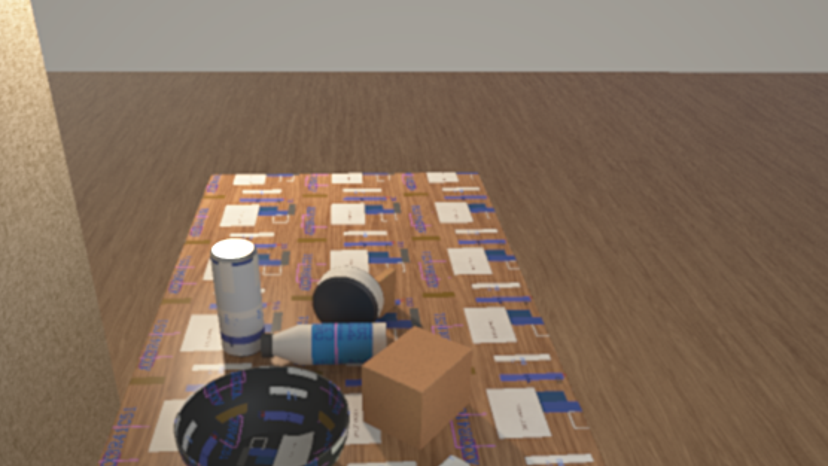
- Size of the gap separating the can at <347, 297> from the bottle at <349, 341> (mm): 17 millimetres
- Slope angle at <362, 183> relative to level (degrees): 0°
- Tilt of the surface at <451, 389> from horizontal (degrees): 90°
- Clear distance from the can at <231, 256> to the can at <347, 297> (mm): 62 millimetres
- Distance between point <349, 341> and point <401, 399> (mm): 139 millimetres
